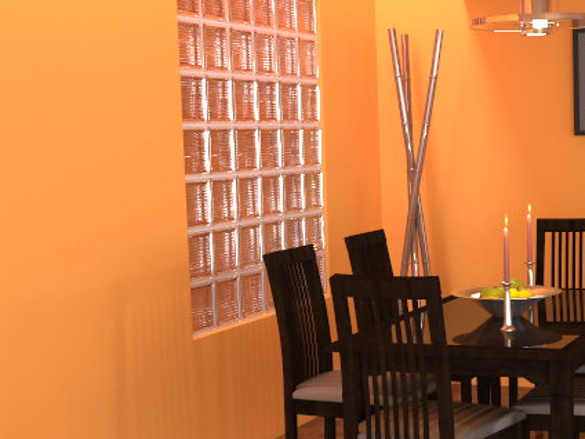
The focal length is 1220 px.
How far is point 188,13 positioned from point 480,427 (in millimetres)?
1850

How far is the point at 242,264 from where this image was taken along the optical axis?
14.6 ft

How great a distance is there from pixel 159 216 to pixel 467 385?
3.68 ft

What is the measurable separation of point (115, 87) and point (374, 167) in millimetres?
1994

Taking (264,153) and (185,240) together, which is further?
(264,153)

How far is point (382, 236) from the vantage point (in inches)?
170

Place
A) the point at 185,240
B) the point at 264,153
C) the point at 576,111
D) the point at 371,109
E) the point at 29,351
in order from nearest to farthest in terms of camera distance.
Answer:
the point at 29,351, the point at 185,240, the point at 264,153, the point at 576,111, the point at 371,109

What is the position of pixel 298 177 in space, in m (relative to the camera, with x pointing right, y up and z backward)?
(0.03, 0.17, -4.88)

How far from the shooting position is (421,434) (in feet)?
9.58

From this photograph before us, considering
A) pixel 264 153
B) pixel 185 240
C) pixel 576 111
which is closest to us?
pixel 185 240

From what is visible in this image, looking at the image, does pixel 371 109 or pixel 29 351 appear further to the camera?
pixel 371 109

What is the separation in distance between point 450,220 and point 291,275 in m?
1.90

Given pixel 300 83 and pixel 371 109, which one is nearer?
pixel 300 83

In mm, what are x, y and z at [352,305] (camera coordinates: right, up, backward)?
(261, -374, -5296)

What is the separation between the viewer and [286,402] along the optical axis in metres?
3.58

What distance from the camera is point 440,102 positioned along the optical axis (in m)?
5.43

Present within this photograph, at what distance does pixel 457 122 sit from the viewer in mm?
5403

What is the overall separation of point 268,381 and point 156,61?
133 cm

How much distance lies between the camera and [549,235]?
5.25 metres

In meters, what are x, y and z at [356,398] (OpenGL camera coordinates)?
(0.16, -0.44, -3.00)

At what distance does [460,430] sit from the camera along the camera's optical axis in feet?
9.63

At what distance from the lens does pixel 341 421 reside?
4.87 meters

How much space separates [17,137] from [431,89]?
2.21 m
